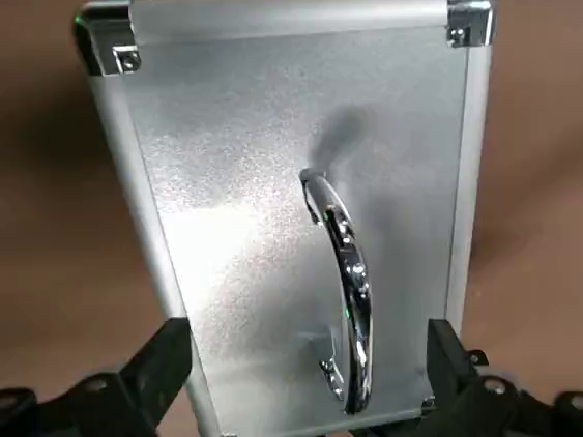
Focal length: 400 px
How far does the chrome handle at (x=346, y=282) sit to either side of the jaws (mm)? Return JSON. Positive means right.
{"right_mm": 13}
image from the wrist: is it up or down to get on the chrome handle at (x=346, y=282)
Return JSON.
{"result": "up"}
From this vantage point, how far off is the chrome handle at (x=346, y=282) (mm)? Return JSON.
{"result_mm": 140}
